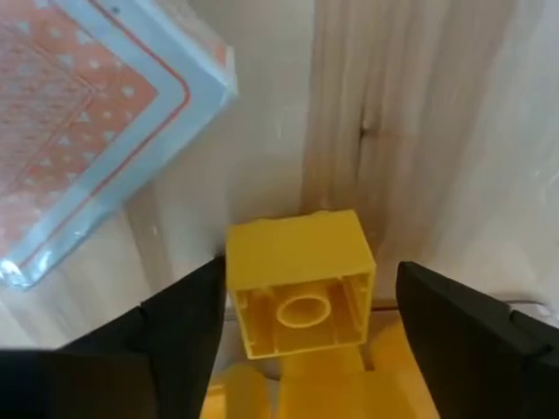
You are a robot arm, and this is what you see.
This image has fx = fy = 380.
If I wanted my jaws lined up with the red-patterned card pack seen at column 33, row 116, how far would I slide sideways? 4.7 centimeters to the left
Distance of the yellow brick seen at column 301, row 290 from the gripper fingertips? 2.1 centimeters
